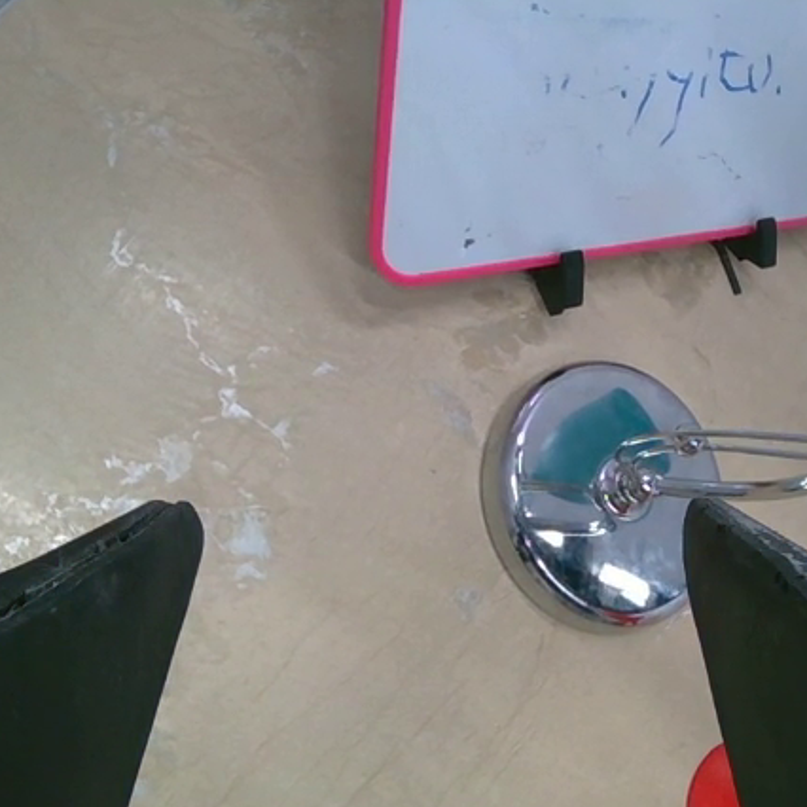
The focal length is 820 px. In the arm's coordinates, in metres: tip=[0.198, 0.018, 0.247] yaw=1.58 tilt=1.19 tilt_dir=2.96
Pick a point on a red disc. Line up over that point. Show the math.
Red disc: at (711, 790)
Spot straight below the gripper: (218, 590)
Error right in the image ≈ 0.264 m
Error up in the image ≈ -0.095 m
Image right, in the arm's axes = (cos(yaw), sin(yaw)) = (cos(1.58), sin(1.58)) = (-0.009, 1.000)
Image up, in the arm's axes = (-sin(yaw), cos(yaw)) = (-1.000, -0.009)
Move = error right * image right + error up * image up = 0.264 * (-0.009, 1.000) + (-0.095) * (-1.000, -0.009) = (0.093, 0.265) m
Goal = tip + move = (0.198, 0.018) + (0.093, 0.265) = (0.291, 0.283) m
Length of the move = sqrt(0.093^2 + 0.265^2) = 0.281 m
Lined up to begin with (within 0.02 m)? 0.281 >= 0.02, so no
